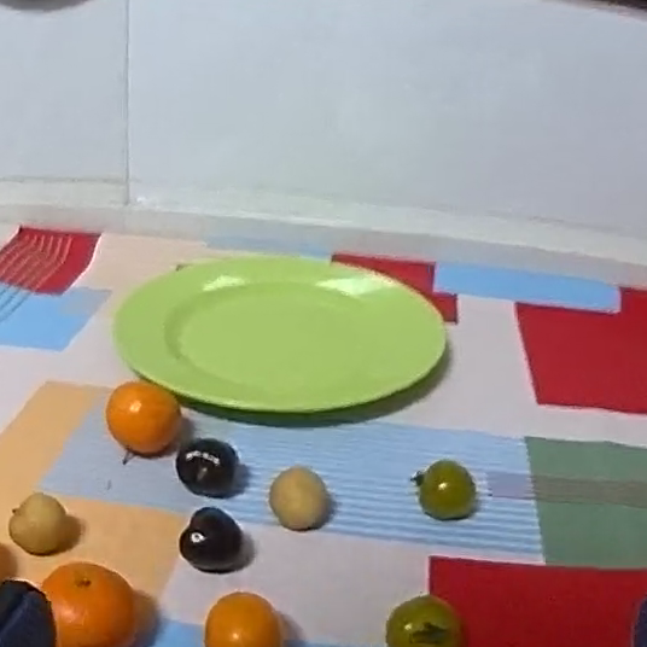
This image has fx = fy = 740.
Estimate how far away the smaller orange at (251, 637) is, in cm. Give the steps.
Actual size ≈ 3.0 cm
Edges: (204, 637), (285, 637)
Size in pixels = 285 - 204 = 81 px
Distance from the camera = focal length × actual size / size in pixels = 740 × 3.0 / 81 = 27.4 cm
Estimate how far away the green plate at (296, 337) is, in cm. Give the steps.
Actual size ≈ 21.5 cm
Edges: (115, 334), (444, 334)
Size in pixels = 444 - 115 = 329 px
Distance from the camera = focal length × actual size / size in pixels = 740 × 21.5 / 329 = 48.4 cm
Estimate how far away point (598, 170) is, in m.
0.572
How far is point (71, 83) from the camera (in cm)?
58.0
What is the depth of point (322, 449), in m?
0.400
